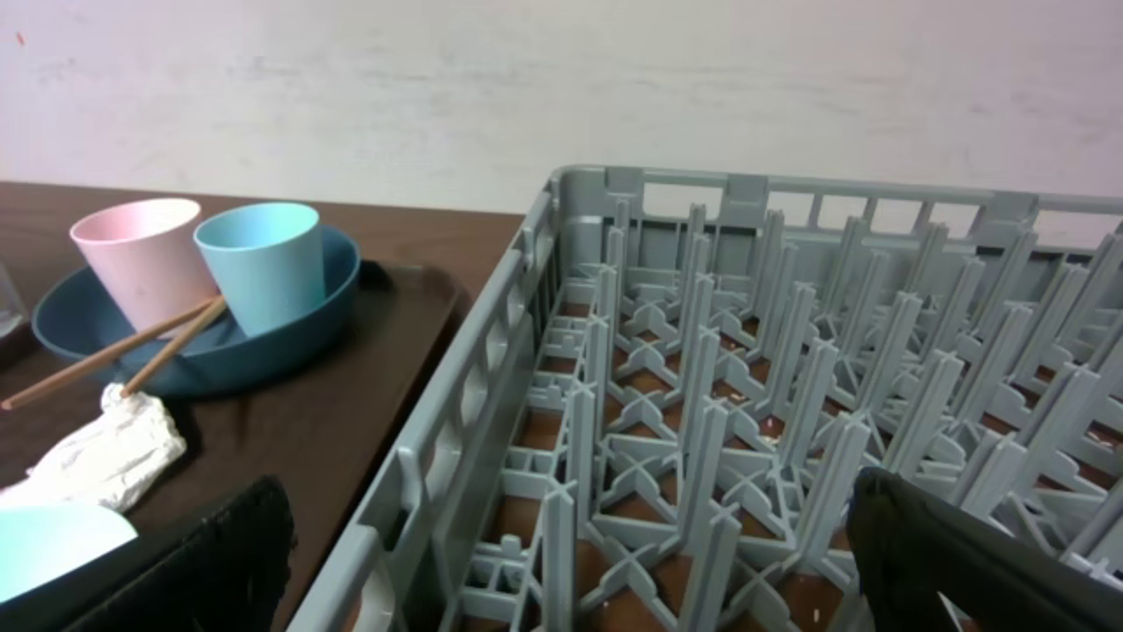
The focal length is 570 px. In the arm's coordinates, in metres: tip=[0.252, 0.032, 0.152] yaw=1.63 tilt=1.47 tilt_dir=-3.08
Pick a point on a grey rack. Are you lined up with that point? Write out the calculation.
Grey rack: pixel (653, 404)
Where the gripper would land if lowered vertically: below the image
Offset right in the image ~ 0.053 m
Offset up in the image ~ 0.197 m
Image right, in the arm's axes = (cos(yaw), sin(yaw)) = (cos(1.63), sin(1.63)) = (-0.059, 0.998)
Image up, in the arm's axes = (-sin(yaw), cos(yaw)) = (-0.998, -0.059)
Move = offset right * image right + offset up * image up = 0.053 * (-0.059, 0.998) + 0.197 * (-0.998, -0.059) = (-0.200, 0.041) m
Goal = tip + move = (0.252, 0.032) + (-0.200, 0.041) = (0.052, 0.073) m
Length of the move = sqrt((-0.200)**2 + 0.041**2) = 0.204 m
Lined up (within 0.02 m)? 0.204 >= 0.02, so no
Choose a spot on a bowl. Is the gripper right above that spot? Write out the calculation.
Bowl: pixel (228, 360)
Where the gripper would land if lowered vertically: below the image
Offset right in the image ~ -0.199 m
Offset up in the image ~ 0.212 m
Image right, in the arm's axes = (cos(yaw), sin(yaw)) = (cos(1.63), sin(1.63)) = (-0.059, 0.998)
Image up, in the arm's axes = (-sin(yaw), cos(yaw)) = (-0.998, -0.059)
Move = offset right * image right + offset up * image up = -0.199 * (-0.059, 0.998) + 0.212 * (-0.998, -0.059) = (-0.200, -0.211) m
Goal = tip + move = (0.252, 0.032) + (-0.200, -0.211) = (0.052, -0.179) m
Length of the move = sqrt((-0.200)**2 + (-0.211)**2) = 0.291 m
Lined up (within 0.02 m)? 0.291 >= 0.02, so no
